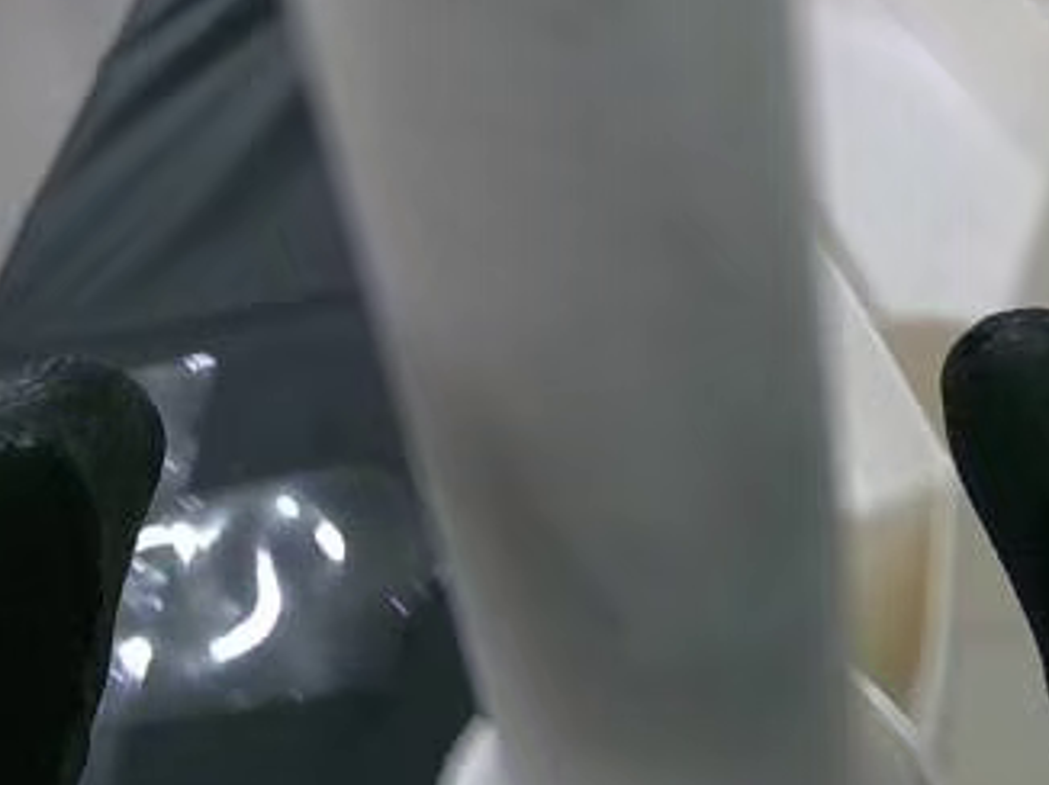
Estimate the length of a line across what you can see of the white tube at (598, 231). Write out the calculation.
Real size ≈ 3.6 cm
Opposite edges: (372, 266), (804, 200)
Apparent size = √((804 − 372)² + (266 − 200)²) = 437 px
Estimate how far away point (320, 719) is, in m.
0.213
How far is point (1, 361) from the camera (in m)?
0.334
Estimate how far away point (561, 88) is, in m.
0.094
